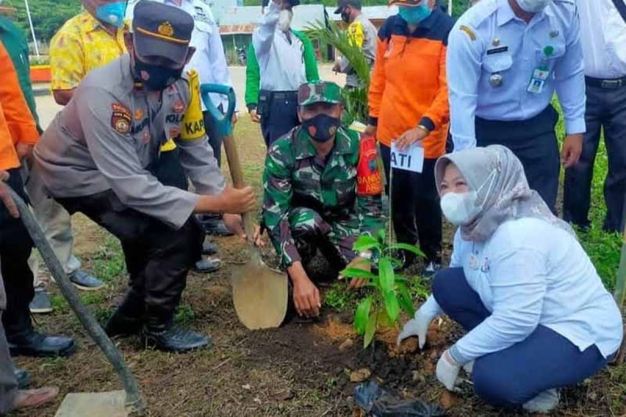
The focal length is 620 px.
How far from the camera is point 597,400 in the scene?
2535 mm

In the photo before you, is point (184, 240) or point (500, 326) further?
point (184, 240)

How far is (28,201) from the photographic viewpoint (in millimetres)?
3361

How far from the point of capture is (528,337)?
2.31 metres

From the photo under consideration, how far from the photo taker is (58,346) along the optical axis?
3.12 metres

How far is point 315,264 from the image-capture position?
4.12 m

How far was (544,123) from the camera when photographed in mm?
3293

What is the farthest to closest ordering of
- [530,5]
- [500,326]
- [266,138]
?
[266,138], [530,5], [500,326]

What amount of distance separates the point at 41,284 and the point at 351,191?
2051 mm

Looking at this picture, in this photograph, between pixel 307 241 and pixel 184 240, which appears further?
pixel 307 241

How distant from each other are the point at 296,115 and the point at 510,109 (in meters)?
2.21

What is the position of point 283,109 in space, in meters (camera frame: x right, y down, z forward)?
(-0.25, -0.81, 5.07)

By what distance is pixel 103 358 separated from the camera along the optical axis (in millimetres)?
3082

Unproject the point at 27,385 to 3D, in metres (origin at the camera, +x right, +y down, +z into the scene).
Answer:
(-1.32, 0.82, 2.87)

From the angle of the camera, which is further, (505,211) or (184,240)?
(184,240)

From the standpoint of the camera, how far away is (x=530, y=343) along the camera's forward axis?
7.54 feet

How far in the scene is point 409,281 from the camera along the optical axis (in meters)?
3.67

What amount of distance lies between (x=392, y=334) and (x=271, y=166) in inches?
47.0

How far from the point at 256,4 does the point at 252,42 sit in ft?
178

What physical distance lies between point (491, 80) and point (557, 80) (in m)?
0.48

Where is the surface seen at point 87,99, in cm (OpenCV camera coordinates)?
(-97, -47, 264)

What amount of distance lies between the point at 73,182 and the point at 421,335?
1.74 meters

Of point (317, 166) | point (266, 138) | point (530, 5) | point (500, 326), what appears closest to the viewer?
point (500, 326)
